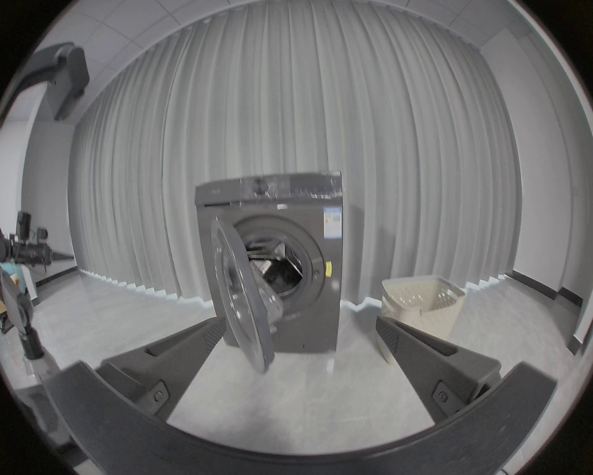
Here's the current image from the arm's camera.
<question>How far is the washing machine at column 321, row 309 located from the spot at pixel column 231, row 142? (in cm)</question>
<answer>114.1 cm.</answer>
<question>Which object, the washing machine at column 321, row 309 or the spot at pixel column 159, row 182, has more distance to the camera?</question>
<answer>The spot at pixel column 159, row 182.</answer>
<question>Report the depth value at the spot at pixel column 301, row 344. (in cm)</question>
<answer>68.6 cm.</answer>
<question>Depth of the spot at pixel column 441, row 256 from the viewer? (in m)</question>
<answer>0.940 m.</answer>
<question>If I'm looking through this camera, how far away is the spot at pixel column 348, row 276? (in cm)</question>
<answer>109.0 cm.</answer>
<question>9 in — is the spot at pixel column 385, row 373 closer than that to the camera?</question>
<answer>No.</answer>
